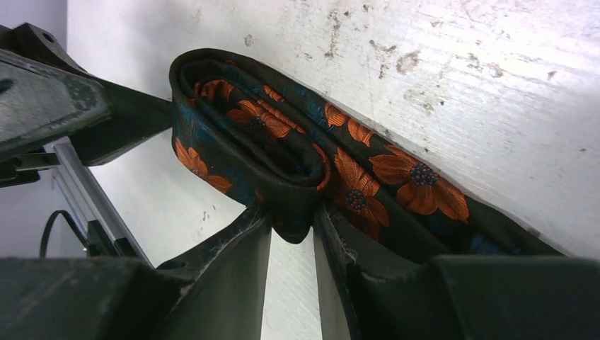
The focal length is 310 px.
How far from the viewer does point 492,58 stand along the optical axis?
10.5 centimetres

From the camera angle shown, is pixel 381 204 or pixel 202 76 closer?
pixel 381 204

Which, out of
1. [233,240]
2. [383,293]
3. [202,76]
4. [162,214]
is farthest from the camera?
[162,214]

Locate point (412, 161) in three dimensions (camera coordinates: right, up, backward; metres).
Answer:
(0.046, 0.003, -0.122)

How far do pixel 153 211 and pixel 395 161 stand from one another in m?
0.251

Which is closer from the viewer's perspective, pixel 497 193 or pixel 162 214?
pixel 497 193

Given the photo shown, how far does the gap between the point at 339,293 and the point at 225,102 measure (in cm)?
12.5

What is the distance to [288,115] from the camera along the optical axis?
154mm

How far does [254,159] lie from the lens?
0.137 meters

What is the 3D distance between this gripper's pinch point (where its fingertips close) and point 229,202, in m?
0.077

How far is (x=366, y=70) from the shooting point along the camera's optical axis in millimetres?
136

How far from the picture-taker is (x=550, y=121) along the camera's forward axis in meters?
0.096

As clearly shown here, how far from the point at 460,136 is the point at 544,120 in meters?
0.025

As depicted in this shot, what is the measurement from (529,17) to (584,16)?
0.013 m

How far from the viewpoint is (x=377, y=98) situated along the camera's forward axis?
133 mm

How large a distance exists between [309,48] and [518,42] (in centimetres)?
8.8

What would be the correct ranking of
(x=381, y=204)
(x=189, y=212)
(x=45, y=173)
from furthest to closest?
(x=45, y=173) → (x=189, y=212) → (x=381, y=204)

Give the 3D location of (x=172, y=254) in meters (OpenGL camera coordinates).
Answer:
(-0.113, -0.077, -0.277)

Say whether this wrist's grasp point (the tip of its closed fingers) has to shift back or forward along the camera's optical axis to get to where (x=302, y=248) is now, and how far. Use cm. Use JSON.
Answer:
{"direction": "forward", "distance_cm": 2.3}

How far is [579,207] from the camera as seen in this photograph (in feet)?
0.310

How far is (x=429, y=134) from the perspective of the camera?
0.398 feet

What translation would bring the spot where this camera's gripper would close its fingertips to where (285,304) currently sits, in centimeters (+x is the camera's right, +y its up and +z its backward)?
(-0.5, -6.4, -3.8)

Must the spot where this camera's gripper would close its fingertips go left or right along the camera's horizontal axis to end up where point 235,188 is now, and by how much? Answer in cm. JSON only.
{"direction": "left", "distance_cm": 2.6}

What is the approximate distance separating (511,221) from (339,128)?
75mm

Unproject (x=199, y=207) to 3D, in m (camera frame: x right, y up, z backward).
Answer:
(-0.077, -0.030, -0.239)

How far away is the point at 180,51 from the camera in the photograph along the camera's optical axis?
0.759 ft

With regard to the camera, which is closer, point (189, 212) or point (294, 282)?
point (294, 282)
